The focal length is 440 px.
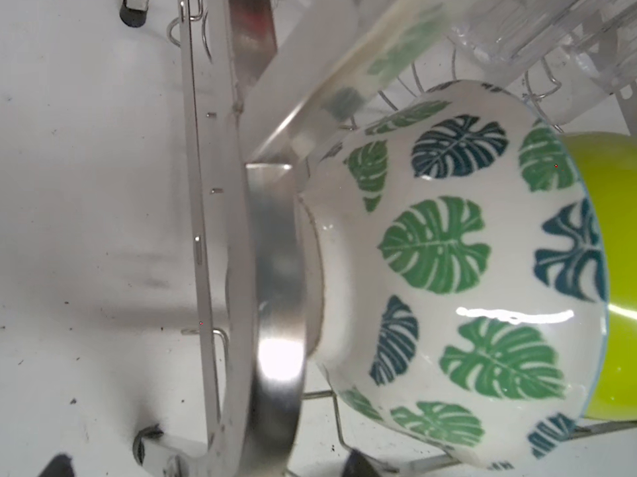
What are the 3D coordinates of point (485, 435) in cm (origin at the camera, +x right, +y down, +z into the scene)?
(4.1, 4.8, 13.5)

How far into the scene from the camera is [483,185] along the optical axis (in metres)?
0.129

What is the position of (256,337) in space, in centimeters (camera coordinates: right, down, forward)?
(-1.2, 1.7, 8.3)

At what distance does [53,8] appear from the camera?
0.727ft

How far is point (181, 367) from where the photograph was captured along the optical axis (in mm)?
214

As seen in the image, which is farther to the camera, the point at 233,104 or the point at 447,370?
the point at 447,370

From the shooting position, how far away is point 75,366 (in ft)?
0.610

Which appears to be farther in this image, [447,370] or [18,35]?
[18,35]

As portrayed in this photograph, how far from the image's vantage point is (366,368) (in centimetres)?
13.7

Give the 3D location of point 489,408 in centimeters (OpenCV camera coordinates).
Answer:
(4.1, 4.0, 13.0)

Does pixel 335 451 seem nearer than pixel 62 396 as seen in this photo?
No

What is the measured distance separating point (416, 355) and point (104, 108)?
196mm

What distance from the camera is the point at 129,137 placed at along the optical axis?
0.746 feet

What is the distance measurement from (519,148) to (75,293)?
7.19 inches

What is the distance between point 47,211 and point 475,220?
0.602 feet

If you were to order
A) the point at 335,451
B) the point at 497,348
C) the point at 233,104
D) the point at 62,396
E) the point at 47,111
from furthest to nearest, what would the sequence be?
the point at 335,451 → the point at 47,111 → the point at 62,396 → the point at 497,348 → the point at 233,104

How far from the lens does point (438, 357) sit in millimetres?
127

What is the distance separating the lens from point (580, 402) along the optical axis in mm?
129

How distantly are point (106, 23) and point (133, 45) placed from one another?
2.0cm

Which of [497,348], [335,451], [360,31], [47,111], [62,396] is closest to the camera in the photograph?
[360,31]

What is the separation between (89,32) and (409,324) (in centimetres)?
22.7

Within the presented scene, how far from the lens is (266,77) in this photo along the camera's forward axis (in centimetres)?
8.3
